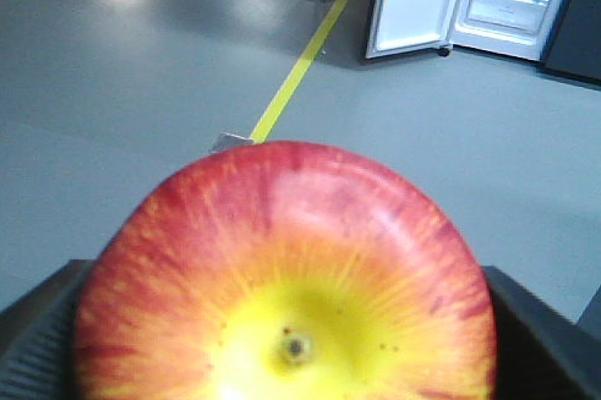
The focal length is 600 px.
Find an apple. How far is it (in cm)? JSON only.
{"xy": [287, 308], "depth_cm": 9.9}
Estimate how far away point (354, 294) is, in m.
0.099
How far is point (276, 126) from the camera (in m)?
2.080
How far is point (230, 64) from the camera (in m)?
2.366
